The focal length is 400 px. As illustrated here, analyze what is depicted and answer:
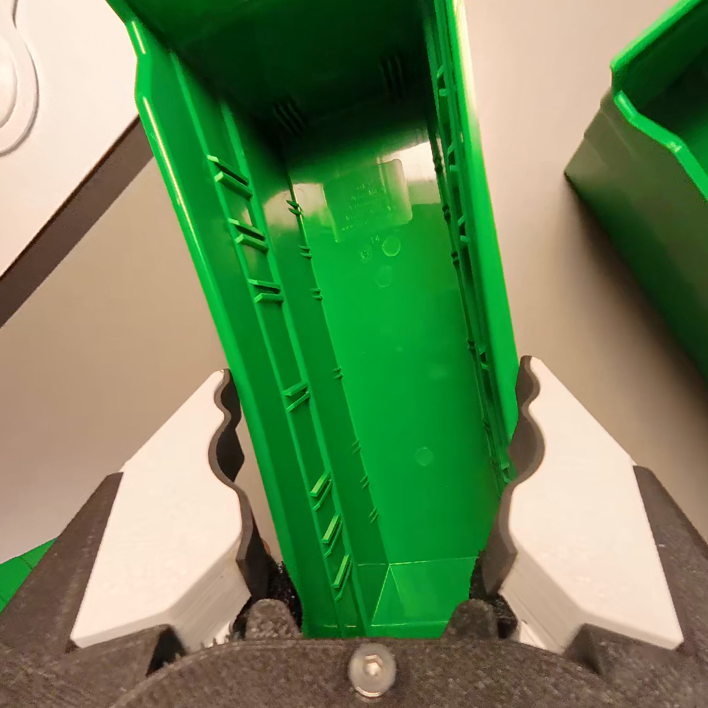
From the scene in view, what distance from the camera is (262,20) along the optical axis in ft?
0.495

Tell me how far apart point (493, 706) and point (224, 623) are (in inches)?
1.84

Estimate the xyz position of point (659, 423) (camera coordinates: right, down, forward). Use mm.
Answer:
(194, 45, 238)

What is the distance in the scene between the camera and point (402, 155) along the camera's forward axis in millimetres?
196

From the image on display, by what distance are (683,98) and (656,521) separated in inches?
10.06

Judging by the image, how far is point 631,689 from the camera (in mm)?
45

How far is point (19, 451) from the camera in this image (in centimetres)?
32.8

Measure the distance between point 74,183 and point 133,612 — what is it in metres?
0.315

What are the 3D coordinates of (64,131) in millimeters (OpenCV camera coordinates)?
(-186, -140, 287)

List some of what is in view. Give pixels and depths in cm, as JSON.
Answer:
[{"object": "narrow green bin", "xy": [359, 287], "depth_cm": 20.6}, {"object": "table", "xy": [78, 338], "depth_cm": 30.7}]

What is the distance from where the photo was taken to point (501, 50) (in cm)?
23.9

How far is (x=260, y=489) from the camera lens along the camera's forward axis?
29.4cm

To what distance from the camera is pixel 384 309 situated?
0.204 meters

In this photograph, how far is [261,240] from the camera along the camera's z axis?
174 mm

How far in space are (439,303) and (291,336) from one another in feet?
0.245
